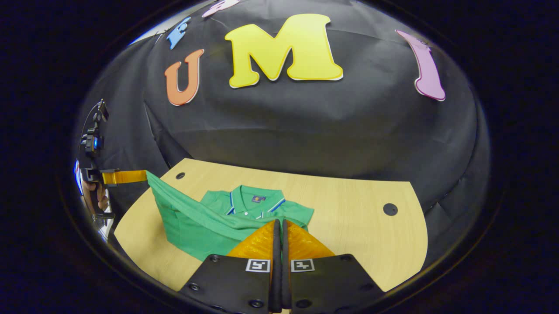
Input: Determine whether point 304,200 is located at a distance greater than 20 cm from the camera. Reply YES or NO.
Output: YES.
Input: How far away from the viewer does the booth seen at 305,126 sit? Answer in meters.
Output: 0.392 m.
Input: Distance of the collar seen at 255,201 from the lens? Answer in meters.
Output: 0.406 m.
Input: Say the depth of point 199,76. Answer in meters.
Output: 0.380 m.
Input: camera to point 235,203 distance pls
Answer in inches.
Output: 15.5 in.
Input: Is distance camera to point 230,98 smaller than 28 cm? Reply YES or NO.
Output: NO.
